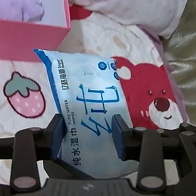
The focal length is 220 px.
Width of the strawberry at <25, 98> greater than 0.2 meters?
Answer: No.
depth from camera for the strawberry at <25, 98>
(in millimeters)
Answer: Maybe 339 millimeters.
